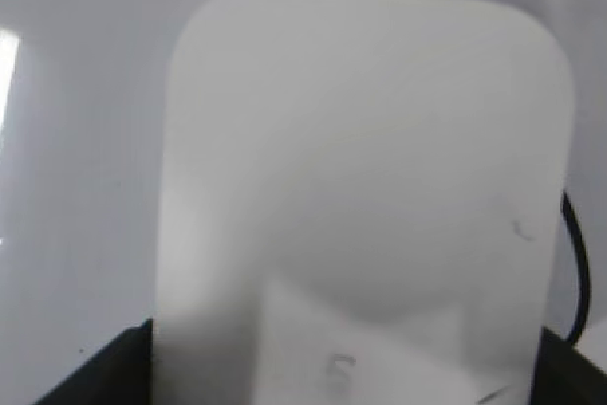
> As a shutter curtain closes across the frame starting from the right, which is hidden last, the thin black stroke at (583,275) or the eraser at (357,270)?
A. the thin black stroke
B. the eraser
B
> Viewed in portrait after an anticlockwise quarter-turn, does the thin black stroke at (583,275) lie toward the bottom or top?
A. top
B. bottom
A
